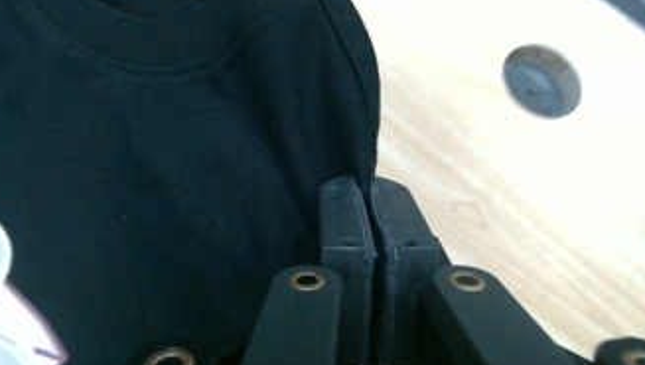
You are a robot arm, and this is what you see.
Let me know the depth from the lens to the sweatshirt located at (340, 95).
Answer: 0.123 m.
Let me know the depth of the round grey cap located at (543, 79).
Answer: 0.252 m.
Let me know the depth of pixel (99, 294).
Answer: 0.156 m.
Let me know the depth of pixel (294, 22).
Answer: 0.129 m.
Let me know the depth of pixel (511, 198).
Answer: 0.223 m.
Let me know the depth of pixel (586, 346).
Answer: 0.203 m.
